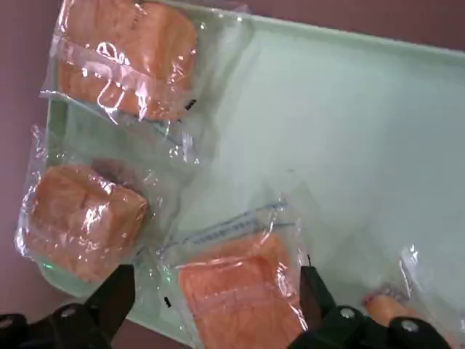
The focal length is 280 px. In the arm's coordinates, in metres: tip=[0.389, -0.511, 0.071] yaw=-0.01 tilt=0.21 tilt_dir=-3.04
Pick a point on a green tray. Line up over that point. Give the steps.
Green tray: pixel (344, 118)
Spot straight below the gripper: (236, 239)
Error right in the picture ≈ 0.072 m
Error up in the picture ≈ 0.085 m
Picture right, in the arm's axes = (cos(yaw), sin(yaw)) = (cos(-0.01), sin(-0.01)) = (1.000, -0.010)
Picture up, in the arm's axes = (-sin(yaw), cos(yaw)) = (0.010, 1.000)
Move = error right · picture right + error up · picture up = 0.072 · (1.000, -0.010) + 0.085 · (0.010, 1.000) = (0.073, 0.084) m
New position = tip + move = (0.389, -0.511) + (0.073, 0.084) = (0.462, -0.427) m
Distance to move = √(0.073² + 0.084²) = 0.111 m
Already lined up (within 0.02 m)? 0.111 ≥ 0.02, so no
